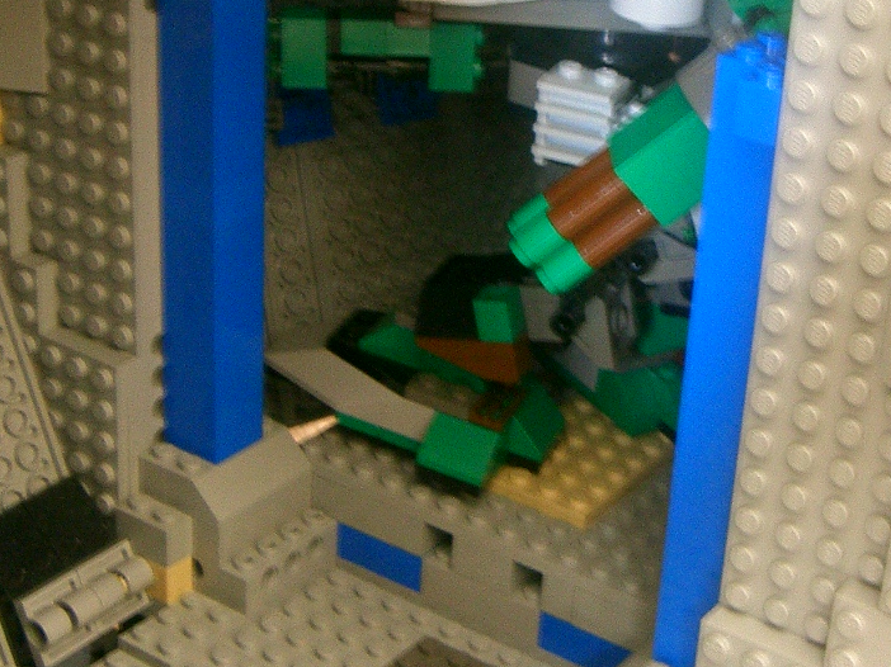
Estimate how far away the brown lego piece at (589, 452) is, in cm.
42.6
